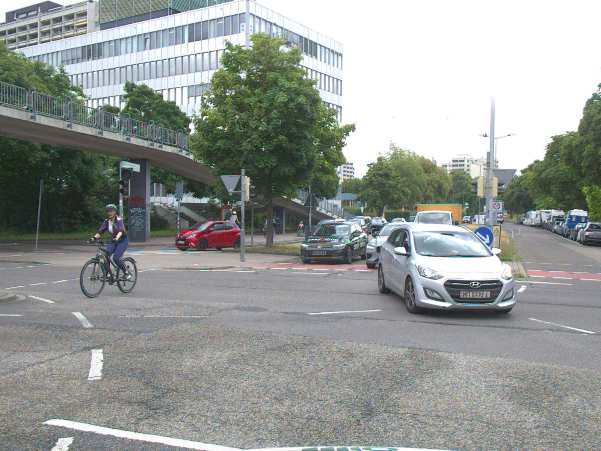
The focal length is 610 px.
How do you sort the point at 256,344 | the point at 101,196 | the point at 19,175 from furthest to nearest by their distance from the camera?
the point at 101,196 → the point at 19,175 → the point at 256,344

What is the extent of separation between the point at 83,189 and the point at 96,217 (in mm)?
2879

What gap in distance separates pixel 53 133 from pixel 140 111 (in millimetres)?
20182

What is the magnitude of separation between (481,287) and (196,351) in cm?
495

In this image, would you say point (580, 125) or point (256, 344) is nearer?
point (256, 344)

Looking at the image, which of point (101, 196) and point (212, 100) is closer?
point (212, 100)

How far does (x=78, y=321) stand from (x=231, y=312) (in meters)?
2.50

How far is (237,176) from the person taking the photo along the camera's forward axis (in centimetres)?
2616

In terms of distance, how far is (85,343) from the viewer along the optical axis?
750 cm

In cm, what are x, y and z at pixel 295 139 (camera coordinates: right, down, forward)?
(-23, -344, 2541)

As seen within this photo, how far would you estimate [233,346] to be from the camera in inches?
289

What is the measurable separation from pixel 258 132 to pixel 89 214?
23.0m

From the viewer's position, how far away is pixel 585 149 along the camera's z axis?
122 ft

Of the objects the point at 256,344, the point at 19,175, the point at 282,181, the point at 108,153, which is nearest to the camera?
the point at 256,344

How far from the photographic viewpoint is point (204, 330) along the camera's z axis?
839 centimetres

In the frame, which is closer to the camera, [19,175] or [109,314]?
[109,314]

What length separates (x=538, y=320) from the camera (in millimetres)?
9636

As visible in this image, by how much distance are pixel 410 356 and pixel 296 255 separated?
19.6m

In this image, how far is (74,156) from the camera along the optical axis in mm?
36711

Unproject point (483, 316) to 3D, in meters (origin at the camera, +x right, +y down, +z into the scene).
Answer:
(3.07, 1.45, 10.12)

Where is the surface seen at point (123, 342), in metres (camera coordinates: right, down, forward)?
(-2.20, 1.38, 7.59)

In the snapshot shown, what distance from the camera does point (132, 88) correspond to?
49276 millimetres

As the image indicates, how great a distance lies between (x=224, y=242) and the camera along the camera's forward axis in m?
30.4
